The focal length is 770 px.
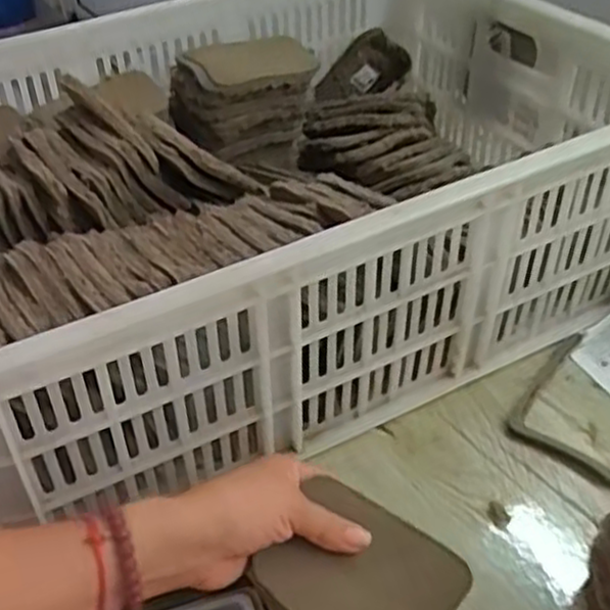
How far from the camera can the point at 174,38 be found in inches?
30.68

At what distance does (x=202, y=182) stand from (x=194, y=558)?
31.4cm

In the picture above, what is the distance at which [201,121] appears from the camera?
72.7cm

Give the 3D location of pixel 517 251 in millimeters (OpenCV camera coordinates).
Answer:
(152, -38, 567)

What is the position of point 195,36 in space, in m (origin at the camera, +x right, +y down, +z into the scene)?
(-0.115, -0.281, 0.796)

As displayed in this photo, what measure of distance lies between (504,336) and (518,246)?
0.105m

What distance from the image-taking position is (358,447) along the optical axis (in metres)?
0.585

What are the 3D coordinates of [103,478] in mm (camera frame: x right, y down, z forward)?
(-127, 109, 478)

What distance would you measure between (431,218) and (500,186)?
55mm

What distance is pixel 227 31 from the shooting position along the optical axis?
2.659 ft

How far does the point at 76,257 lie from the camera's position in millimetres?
482

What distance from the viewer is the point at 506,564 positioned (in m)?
0.509

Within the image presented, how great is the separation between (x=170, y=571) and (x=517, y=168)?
1.063ft

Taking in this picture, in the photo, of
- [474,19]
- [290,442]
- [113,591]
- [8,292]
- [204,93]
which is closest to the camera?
[113,591]

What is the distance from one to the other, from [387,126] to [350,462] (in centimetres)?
37.3

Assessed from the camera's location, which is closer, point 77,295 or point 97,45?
point 77,295

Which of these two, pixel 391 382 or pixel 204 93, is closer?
pixel 391 382

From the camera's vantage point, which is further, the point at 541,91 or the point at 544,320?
the point at 541,91

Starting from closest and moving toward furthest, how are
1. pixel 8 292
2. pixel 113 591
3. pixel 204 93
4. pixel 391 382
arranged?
pixel 113 591 → pixel 8 292 → pixel 391 382 → pixel 204 93

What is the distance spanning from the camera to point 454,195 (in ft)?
1.581

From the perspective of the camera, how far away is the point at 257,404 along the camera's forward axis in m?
0.512

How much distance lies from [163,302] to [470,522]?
0.888ft

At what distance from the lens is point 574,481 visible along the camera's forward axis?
0.564 meters
